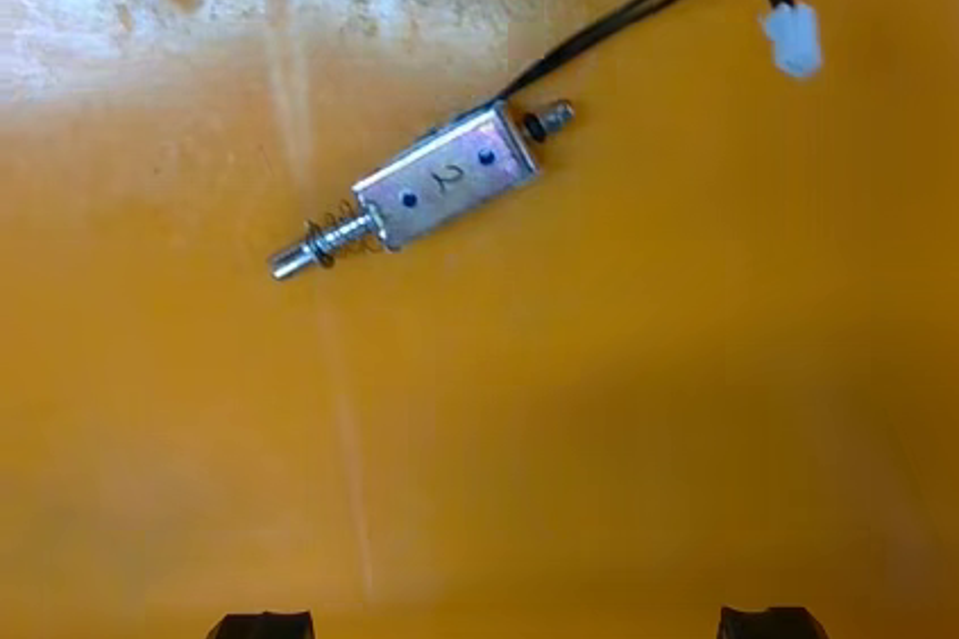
Query: Guess the length of the white plug.
Result: 1.3 centimetres
Query: Please report the distance between the lens and the white plug.
Result: 16.2 centimetres
